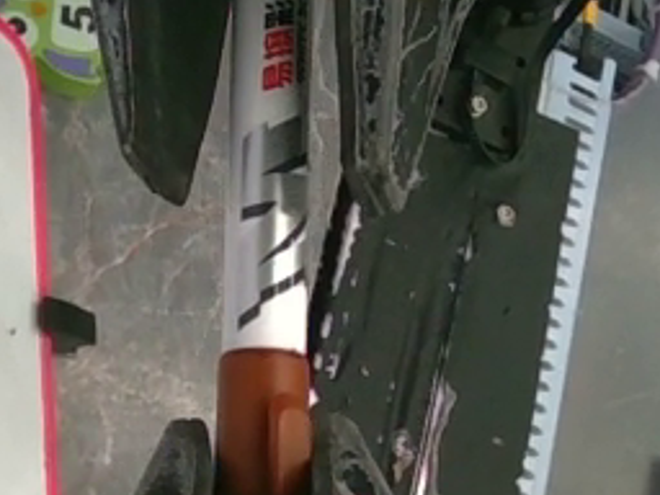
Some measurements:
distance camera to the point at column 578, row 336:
0.553 m.
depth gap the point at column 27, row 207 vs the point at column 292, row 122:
0.280 m.
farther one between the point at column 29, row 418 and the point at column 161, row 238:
The point at column 161, row 238.
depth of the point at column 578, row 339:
0.553 m.
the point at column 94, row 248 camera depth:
0.457 m.
